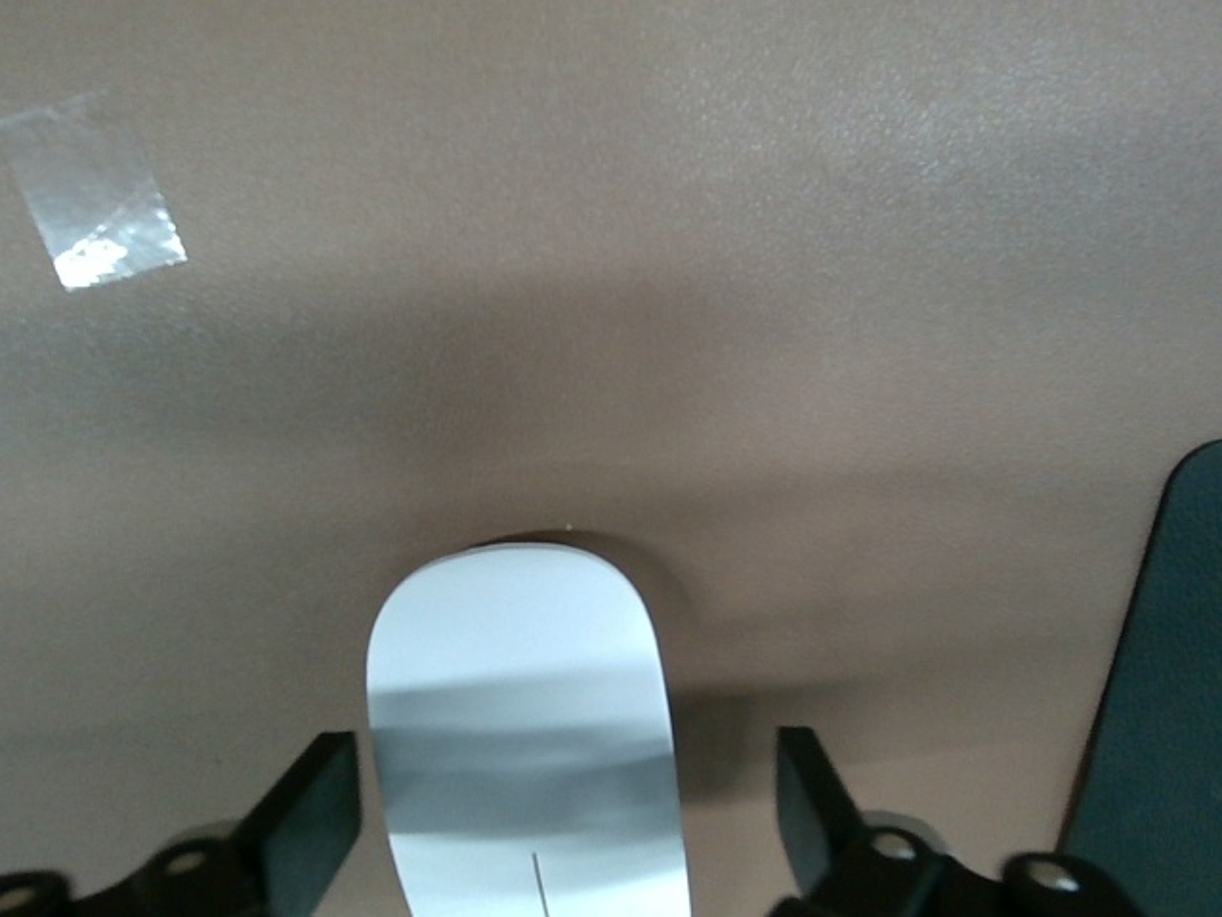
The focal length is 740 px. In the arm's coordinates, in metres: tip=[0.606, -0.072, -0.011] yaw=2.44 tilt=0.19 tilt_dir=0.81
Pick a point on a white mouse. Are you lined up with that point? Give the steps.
White mouse: pixel (527, 738)
Going straight down, the gripper lands at: (570, 746)
Error right in the picture: about -0.007 m
Error up in the picture: about 0.015 m
Picture right, in the arm's axes = (cos(yaw), sin(yaw)) = (cos(2.44), sin(2.44)) = (-0.764, 0.645)
Picture up, in the arm's axes = (-sin(yaw), cos(yaw)) = (-0.645, -0.764)
Move = error right * picture right + error up * picture up = -0.007 * (-0.764, 0.645) + 0.015 * (-0.645, -0.764) = (-0.004, -0.016) m
Target = tip + move = (0.606, -0.072) + (-0.004, -0.016) = (0.602, -0.088) m
Distance to move = sqrt((-0.004)^2 + (-0.016)^2) = 0.016 m
Lined up (within 0.02 m)? 0.016 < 0.02, so yes
